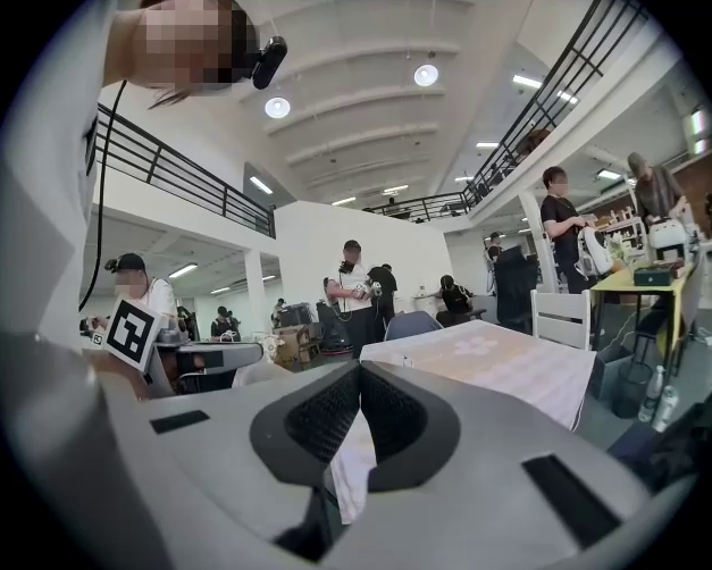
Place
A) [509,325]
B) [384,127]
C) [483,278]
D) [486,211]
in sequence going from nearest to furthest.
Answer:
[509,325], [486,211], [384,127], [483,278]

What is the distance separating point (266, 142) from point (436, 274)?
20.191ft

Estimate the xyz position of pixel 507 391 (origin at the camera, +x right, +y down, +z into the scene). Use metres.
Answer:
(0.356, 0.256, 0.289)

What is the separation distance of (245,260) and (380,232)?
9.728ft

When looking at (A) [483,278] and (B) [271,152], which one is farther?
(A) [483,278]

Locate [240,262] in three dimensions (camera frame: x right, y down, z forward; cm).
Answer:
(-325.1, -60.7, 430.6)

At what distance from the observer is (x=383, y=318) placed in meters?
2.581

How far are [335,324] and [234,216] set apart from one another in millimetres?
3180

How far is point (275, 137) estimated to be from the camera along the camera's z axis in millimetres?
4115

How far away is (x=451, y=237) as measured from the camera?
5.357m

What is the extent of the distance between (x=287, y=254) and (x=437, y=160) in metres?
6.215

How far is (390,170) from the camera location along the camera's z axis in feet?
20.603

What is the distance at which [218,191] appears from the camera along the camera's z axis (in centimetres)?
255.6

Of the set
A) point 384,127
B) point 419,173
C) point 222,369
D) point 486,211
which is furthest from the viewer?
point 419,173

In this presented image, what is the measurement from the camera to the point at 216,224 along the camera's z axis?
2386mm

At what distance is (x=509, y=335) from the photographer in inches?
21.55

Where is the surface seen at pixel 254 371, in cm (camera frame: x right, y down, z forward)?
(-53.1, 45.6, 78.0)

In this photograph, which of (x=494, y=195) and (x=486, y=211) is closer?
(x=494, y=195)

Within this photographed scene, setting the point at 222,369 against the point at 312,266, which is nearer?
the point at 222,369

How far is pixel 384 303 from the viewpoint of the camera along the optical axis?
253.7cm

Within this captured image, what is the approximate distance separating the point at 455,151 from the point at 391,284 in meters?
5.126

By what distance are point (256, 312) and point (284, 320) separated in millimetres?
620

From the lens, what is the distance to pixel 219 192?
8.605 feet
